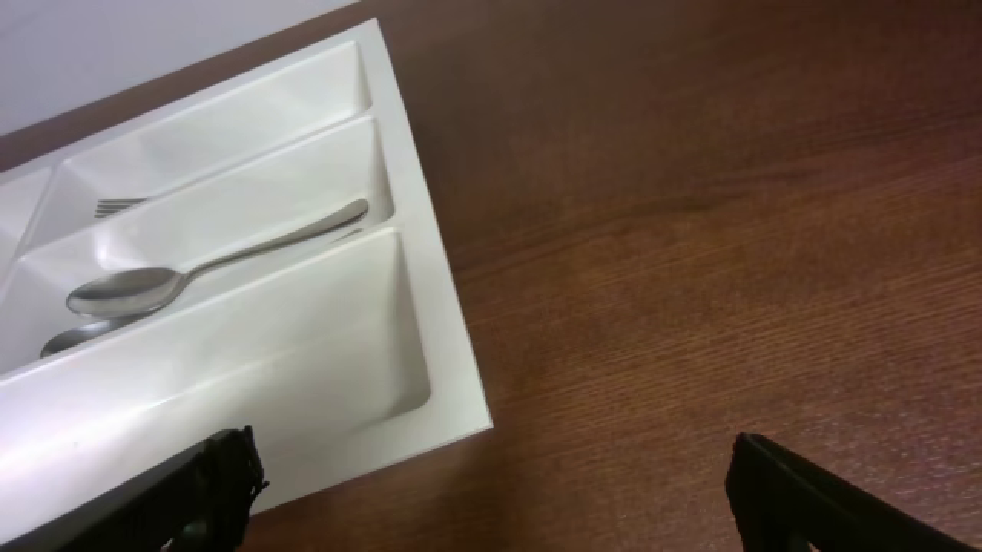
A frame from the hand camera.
sideways alignment to the spoon @ (129,290) (centimetres; positive means right): -22.5
the spoon @ (129,290) distance to camera (centimetres): 30.9
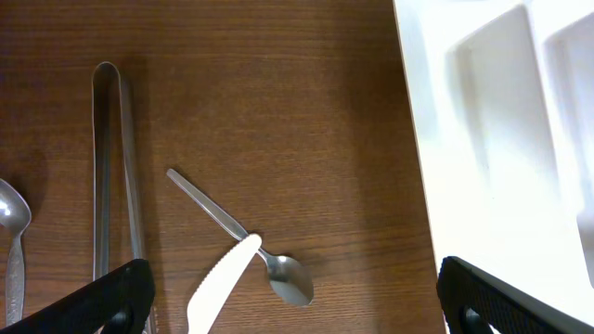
sideways alignment to the white plastic knife @ (218,292) (centimetres; positive means right): -5.7
the white plastic knife @ (218,292) distance to camera (centimetres): 21.8
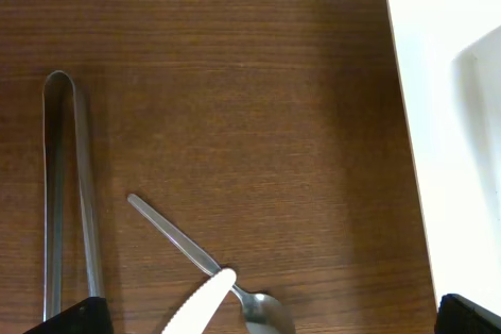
sideways alignment to the white plastic knife @ (190,326) (centimetres; positive means right): -5.4
the teaspoon @ (201,255) distance to camera (centimetres): 22.5
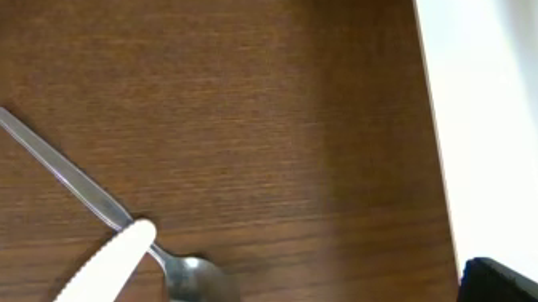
sideways alignment to the small metal teaspoon @ (119,222) (centimetres; use signs: + is right): -4.1
the small metal teaspoon @ (119,222) distance to camera (centimetres): 22.4
